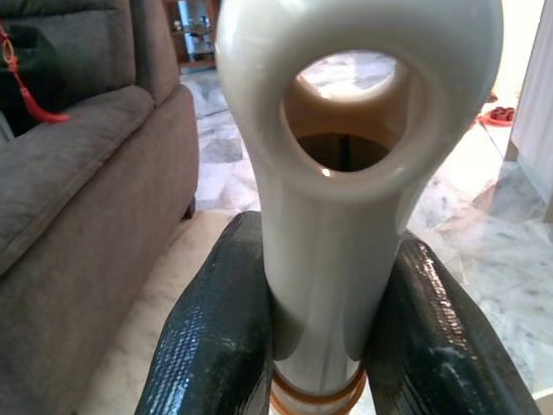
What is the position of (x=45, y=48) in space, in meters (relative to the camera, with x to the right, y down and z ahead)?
(-0.464, -0.320, 0.826)

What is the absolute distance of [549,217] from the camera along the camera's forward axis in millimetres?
1188

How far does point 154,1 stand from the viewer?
1026 millimetres

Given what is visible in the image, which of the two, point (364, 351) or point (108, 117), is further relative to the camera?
point (108, 117)

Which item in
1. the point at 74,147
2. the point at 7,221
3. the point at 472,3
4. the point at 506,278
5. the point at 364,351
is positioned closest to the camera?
the point at 472,3

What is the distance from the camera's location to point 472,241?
116.8 cm

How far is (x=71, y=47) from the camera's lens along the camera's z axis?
88.7 centimetres

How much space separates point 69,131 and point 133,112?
15.3 centimetres

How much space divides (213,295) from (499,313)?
107.3 cm

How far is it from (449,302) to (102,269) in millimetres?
855

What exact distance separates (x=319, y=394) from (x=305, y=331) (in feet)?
0.08

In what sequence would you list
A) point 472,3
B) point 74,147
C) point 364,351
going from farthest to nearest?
point 74,147 → point 364,351 → point 472,3

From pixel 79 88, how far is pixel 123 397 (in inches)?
26.89

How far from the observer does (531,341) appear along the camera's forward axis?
2.953ft

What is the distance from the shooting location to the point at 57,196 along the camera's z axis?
711 millimetres

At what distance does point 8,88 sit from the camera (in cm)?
82.8

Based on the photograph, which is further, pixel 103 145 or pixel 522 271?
pixel 522 271

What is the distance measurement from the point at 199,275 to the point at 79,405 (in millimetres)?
1013

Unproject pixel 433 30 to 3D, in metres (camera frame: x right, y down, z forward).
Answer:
(0.019, -0.021, 0.049)

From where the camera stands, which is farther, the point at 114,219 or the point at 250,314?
the point at 114,219

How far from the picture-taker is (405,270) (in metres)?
0.07

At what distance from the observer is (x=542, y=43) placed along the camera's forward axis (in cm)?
122.3

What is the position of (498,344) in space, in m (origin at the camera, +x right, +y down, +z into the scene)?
(0.033, 0.021, 0.061)
